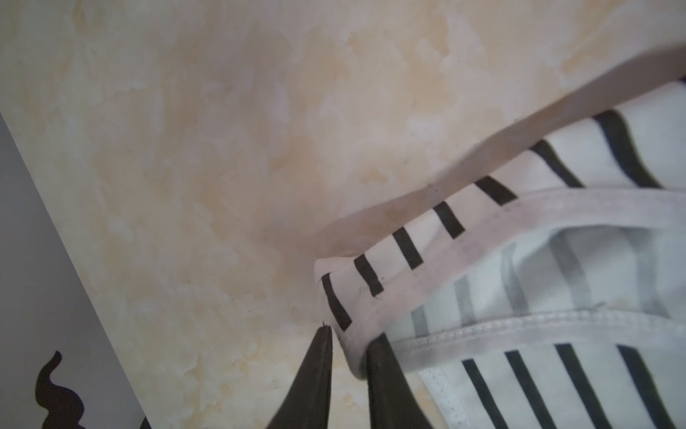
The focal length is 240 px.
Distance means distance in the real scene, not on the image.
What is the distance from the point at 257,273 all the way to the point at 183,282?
62 mm

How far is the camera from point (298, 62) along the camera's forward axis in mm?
110

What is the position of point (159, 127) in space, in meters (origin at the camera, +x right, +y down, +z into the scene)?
(-0.112, -0.045, 0.144)

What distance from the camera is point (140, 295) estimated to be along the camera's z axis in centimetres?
17.7

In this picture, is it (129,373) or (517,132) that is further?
(129,373)

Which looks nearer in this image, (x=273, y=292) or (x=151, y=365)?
(x=273, y=292)

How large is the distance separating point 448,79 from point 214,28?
0.117 m

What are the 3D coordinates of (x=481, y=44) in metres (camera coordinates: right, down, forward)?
(0.049, -0.055, 0.087)

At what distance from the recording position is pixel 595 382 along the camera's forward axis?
87mm

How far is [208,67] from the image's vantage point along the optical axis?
12.6cm

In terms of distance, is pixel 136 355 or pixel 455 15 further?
pixel 136 355

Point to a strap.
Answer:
[371,282]

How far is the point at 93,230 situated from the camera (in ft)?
0.600

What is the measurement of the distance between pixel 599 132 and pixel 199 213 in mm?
182

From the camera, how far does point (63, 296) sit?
228mm

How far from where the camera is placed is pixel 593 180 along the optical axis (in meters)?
0.074

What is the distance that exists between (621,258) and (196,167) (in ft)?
0.625

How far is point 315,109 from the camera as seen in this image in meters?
0.111
